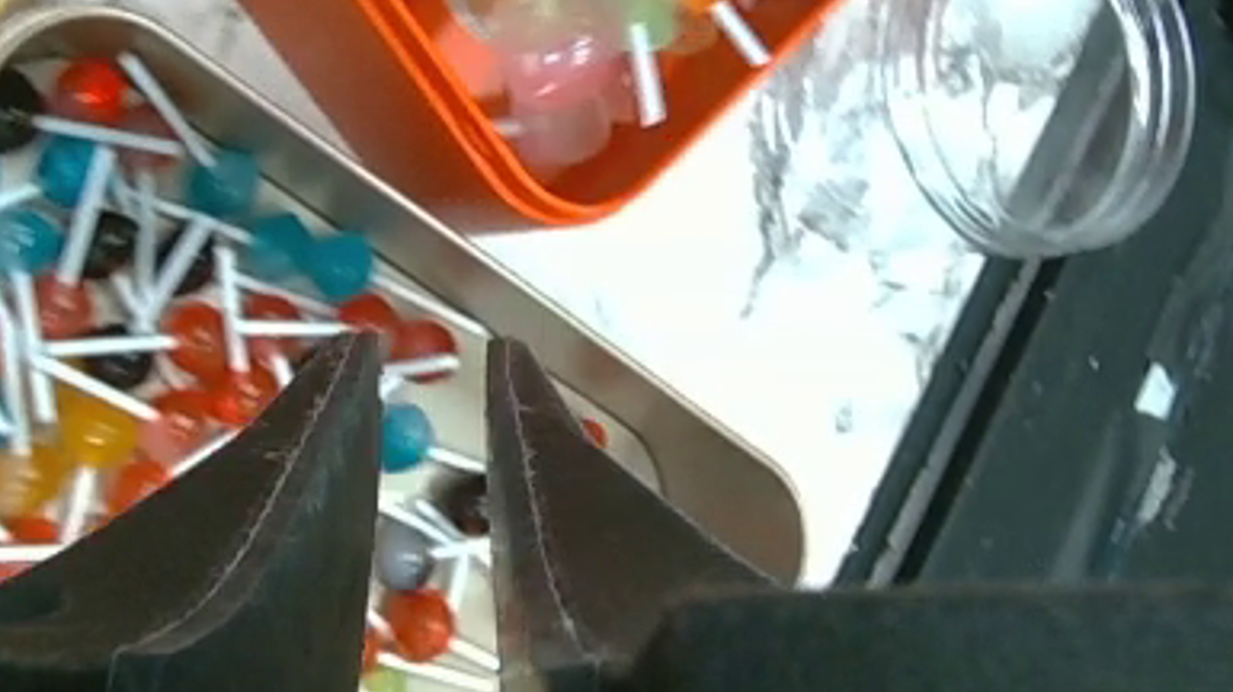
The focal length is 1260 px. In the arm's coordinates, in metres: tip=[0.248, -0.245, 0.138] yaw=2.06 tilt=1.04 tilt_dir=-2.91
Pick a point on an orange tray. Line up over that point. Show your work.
Orange tray: at (350, 8)
Going straight down, the gripper lands at: (221, 359)
Gap right in the picture ≈ 0.015 m
Gap up in the picture ≈ 0.064 m
Picture right, in the arm's axes = (cos(yaw), sin(yaw)) = (cos(2.06), sin(2.06)) = (-0.470, 0.883)
Picture up, in the arm's axes = (-sin(yaw), cos(yaw)) = (-0.883, -0.470)
Move = gap right × picture right + gap up × picture up = 0.015 × (-0.470, 0.883) + 0.064 × (-0.883, -0.470) = (-0.064, -0.017) m
New position = tip + move = (0.248, -0.245) + (-0.064, -0.017) = (0.184, -0.262) m
Length of the move = √((-0.064)² + (-0.017)²) = 0.066 m
Lined up already (within 0.02 m)? 0.066 ≥ 0.02, so no
